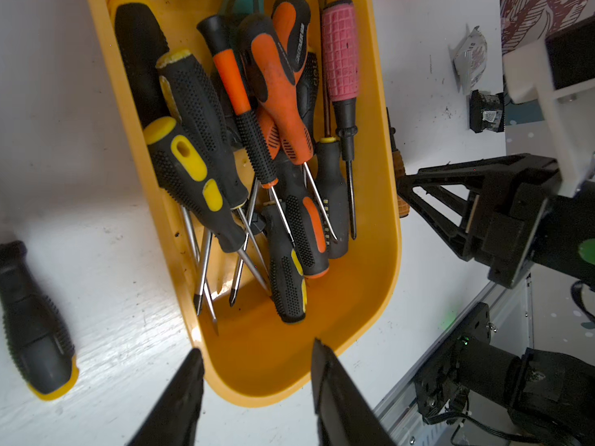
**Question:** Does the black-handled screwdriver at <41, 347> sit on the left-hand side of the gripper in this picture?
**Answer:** Yes.

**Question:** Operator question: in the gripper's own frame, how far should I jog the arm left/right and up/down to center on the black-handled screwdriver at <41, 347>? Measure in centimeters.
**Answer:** 10.3 to the left, 2.8 down

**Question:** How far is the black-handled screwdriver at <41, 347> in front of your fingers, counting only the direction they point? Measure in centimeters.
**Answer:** 2.4

